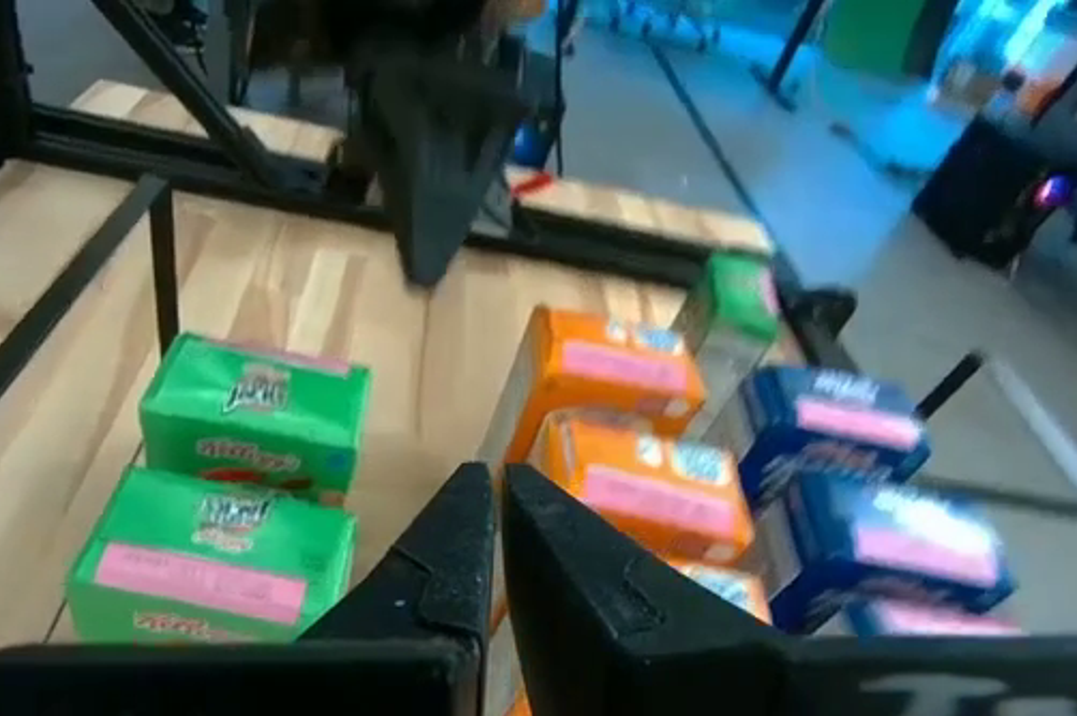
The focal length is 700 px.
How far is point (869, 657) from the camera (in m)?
0.035
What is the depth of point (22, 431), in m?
0.403
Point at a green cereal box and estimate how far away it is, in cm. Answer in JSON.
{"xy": [215, 558], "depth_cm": 19.1}
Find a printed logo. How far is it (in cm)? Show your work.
Position in the image: (258, 395)
Opposite edges: (232, 388), (288, 388)
Apparent size = 288 - 232 = 56 px
True size ≈ 1.9 cm
Distance from the camera = focal length * true size / apparent size = 700 * 1.9 / 56 = 23.8 cm
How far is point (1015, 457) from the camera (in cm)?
210.4
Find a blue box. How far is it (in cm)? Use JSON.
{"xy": [863, 539], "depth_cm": 24.7}
